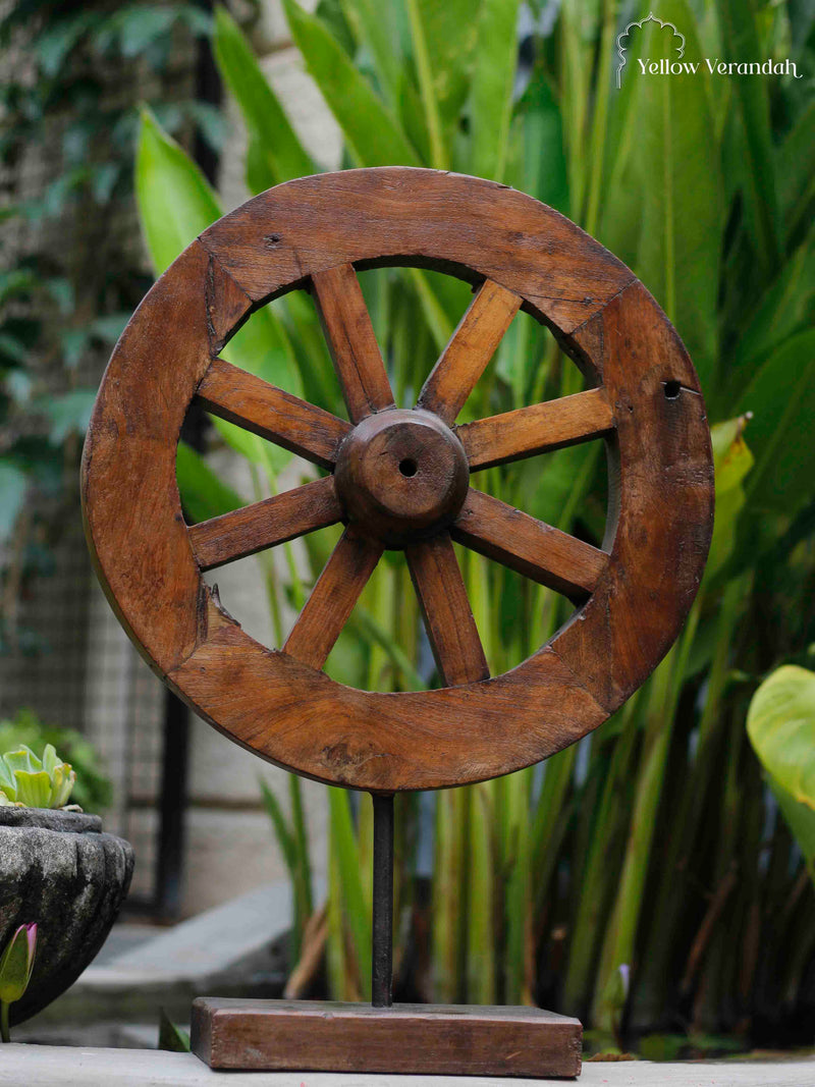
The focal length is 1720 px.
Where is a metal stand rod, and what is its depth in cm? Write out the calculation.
Location: (384, 904)
Endpoints: (381, 1006), (384, 797)
Apparent size = √((384 − 381)² + (1006 − 797)²) = 209 px
True size ≈ 13.0 cm
Depth = focal length × true size / apparent size = 1720 × 13.0 / 209 = 107.0 cm
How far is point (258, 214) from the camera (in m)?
1.072
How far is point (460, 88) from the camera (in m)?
1.546
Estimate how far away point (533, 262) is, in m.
1.103
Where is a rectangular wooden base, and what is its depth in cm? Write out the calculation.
Location: (384, 1039)
Endpoints: (195, 1029), (580, 1045)
Apparent size = √((580 − 195)² + (1045 − 1029)²) = 385 px
True size ≈ 22.6 cm
Depth = focal length × true size / apparent size = 1720 × 22.6 / 385 = 101.0 cm
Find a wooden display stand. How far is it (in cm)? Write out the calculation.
Location: (416, 520)
Endpoints: (389, 1068), (409, 174)
Apparent size = √((409 − 389)² + (1068 − 174)²) = 894 px
True size ≈ 55.2 cm
Depth = focal length × true size / apparent size = 1720 × 55.2 / 894 = 106.2 cm
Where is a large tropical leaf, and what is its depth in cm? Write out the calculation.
Location: (172, 233)
Endpoints: (143, 113), (289, 458)
Apparent size = √((289 − 143)² + (458 − 113)²) = 375 px
True size ≈ 33.5 cm
Depth = focal length × true size / apparent size = 1720 × 33.5 / 375 = 153.7 cm
